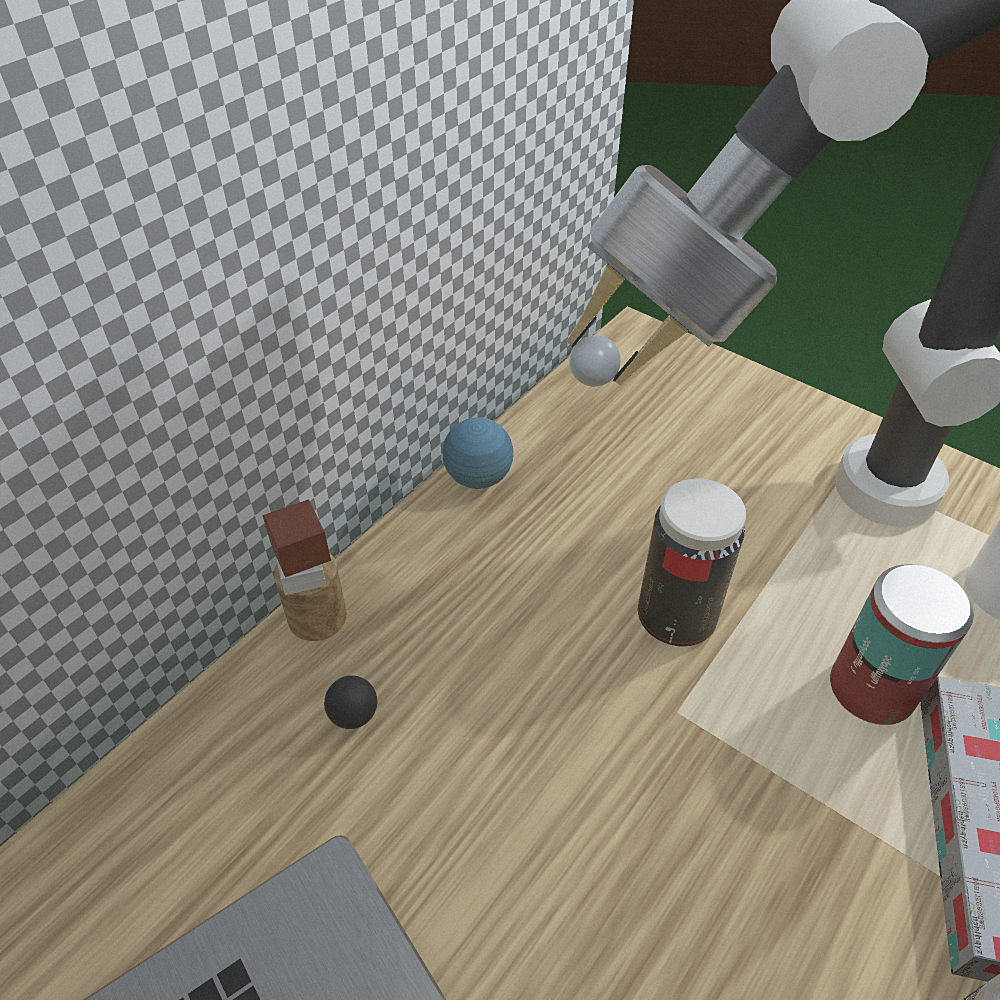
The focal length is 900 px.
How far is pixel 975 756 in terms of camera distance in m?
0.632

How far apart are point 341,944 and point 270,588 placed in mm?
331

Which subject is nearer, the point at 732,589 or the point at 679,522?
the point at 679,522

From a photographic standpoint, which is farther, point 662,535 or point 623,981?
point 662,535

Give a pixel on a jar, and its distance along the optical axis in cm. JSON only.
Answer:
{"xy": [690, 561], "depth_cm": 65.2}

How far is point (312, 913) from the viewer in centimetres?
58.7

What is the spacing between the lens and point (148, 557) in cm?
67.0

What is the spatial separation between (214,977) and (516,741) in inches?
9.95

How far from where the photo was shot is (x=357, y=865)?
0.608 meters

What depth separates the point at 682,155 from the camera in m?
3.003

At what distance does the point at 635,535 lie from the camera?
819 millimetres

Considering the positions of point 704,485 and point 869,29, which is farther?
point 704,485

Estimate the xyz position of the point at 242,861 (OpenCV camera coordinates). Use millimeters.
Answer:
(-178, 249, 622)

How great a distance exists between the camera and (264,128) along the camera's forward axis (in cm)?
57.4

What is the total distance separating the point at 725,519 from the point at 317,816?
36.1 centimetres

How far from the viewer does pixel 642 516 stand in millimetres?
834

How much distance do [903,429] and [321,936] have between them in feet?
1.977

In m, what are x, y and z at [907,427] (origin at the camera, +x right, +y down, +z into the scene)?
(0.346, -0.062, 0.766)
